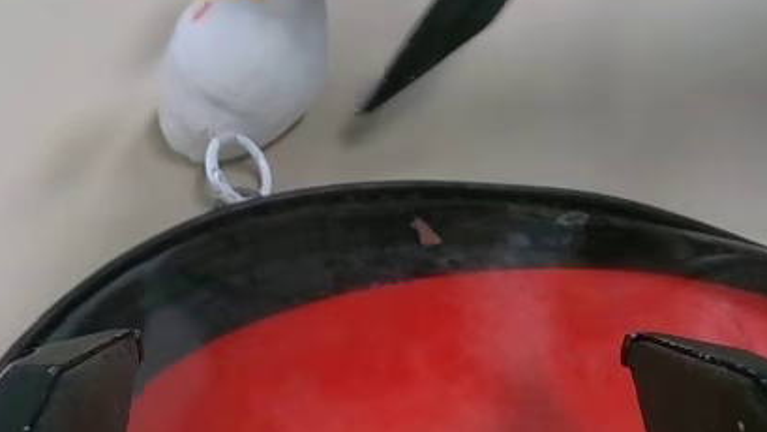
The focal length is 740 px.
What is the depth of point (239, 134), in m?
0.22
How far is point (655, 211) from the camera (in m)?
0.16
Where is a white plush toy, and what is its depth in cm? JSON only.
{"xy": [225, 91], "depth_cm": 21.3}
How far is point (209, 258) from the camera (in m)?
0.16
